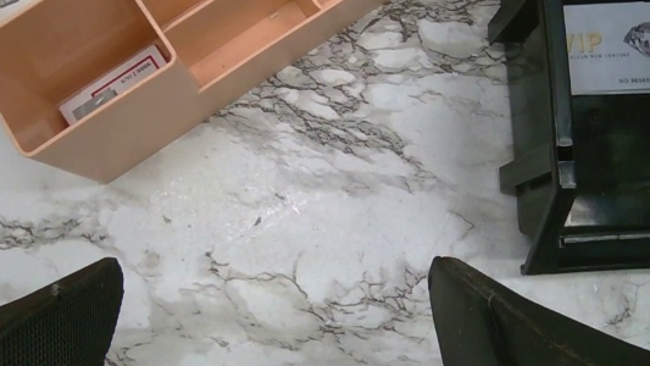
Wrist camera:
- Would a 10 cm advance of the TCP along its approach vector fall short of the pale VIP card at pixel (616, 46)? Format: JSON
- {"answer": true}
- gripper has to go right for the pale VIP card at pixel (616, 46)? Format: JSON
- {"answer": true}
